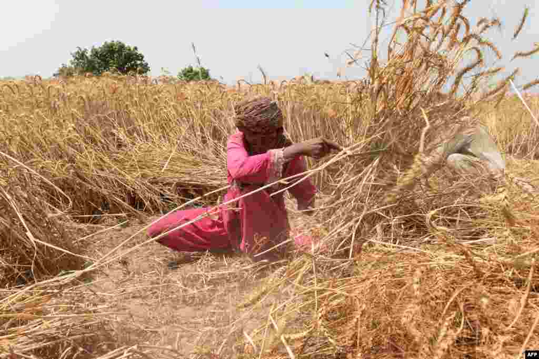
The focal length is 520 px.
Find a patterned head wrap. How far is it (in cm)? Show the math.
Location: (261, 119)
Endpoints: (238, 103), (291, 141)
Size in the image = sqrt((291 - 238)**2 + (141 - 103)**2) = 65 px
True size ~ 31.3 cm
Distance from the camera = focal length * true size / size in the image = 520 * 31.3 / 65 = 250.4 cm
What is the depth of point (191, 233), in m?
2.91
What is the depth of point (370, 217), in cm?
201.4
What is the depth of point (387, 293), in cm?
164.9
